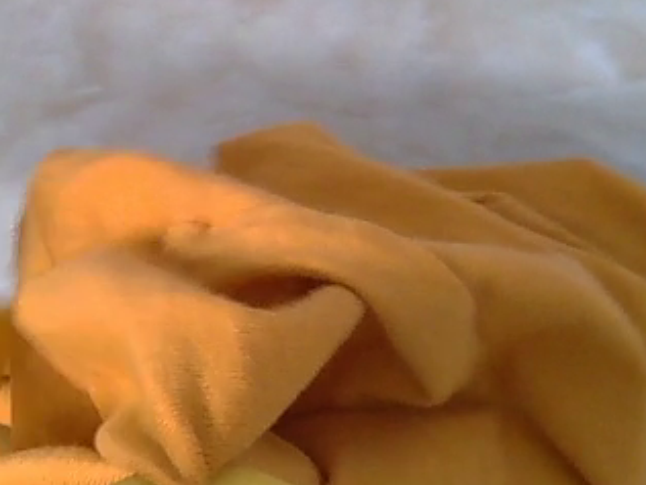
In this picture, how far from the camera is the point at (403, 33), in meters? Approx. 0.401 meters.
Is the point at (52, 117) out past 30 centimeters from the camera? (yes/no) Yes.
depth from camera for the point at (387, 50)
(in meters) Approx. 0.399 meters.
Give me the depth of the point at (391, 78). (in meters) Approx. 0.391 meters.
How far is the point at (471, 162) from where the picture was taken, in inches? Approx. 14.4 inches.
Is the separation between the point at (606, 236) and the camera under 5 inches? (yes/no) No.
